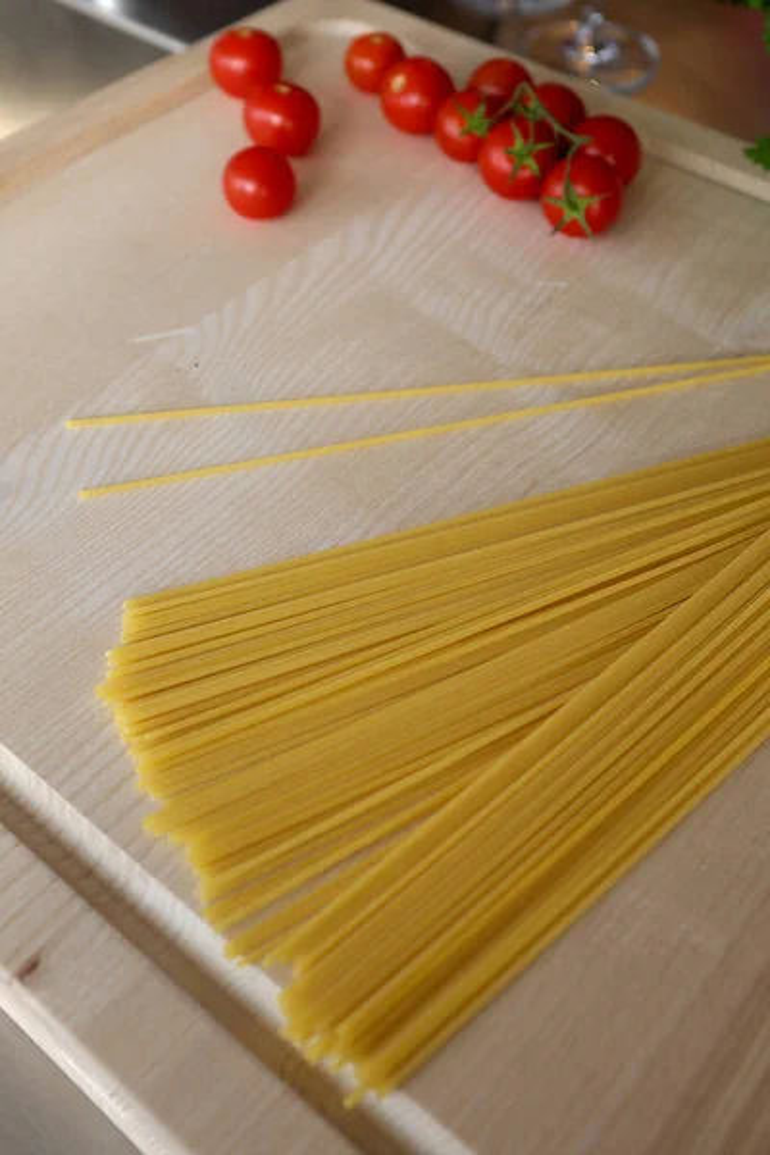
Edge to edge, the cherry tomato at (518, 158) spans 28 mm.
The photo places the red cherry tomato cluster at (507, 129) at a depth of 708 mm.
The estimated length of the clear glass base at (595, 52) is 65 mm.
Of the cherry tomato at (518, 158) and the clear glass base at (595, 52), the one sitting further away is the clear glass base.
